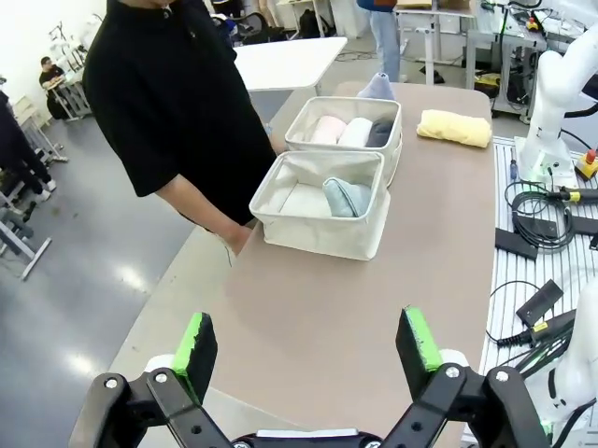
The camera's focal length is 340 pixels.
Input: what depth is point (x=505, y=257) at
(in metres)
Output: 0.823 m.
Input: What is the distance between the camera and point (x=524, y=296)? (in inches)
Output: Around 29.2 in.
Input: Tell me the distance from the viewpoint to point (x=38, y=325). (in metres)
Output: 2.066 m or so.
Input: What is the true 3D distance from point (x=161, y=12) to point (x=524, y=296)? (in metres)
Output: Somewhere around 1.080 m.
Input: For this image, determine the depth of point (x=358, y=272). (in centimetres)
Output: It's 74.0 cm away.
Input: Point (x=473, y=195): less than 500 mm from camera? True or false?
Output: False.
